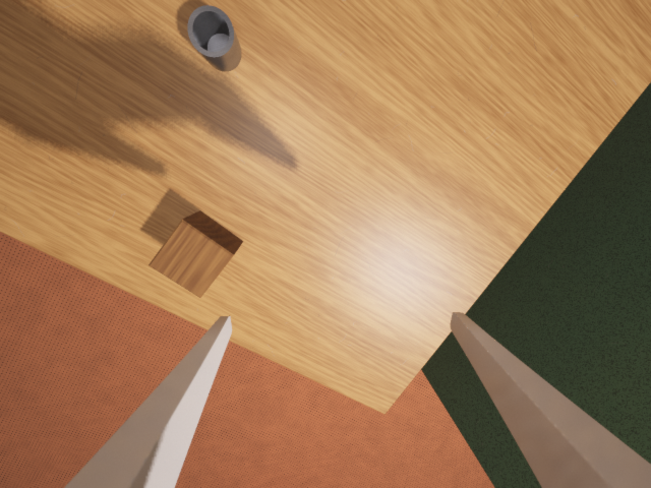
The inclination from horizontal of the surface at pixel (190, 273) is 0°.
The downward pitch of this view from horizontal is 74°.
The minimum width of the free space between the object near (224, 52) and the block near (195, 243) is 0.12 metres.
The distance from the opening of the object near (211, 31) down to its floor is 0.03 metres.
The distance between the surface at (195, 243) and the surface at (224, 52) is 0.14 metres.
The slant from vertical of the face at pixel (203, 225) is 0°.
